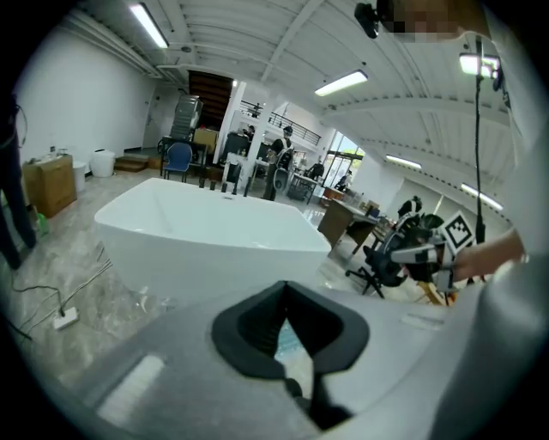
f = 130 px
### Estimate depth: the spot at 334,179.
5.46 metres.

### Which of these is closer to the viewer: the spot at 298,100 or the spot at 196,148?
The spot at 196,148.

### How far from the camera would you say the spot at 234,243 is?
0.61 metres.

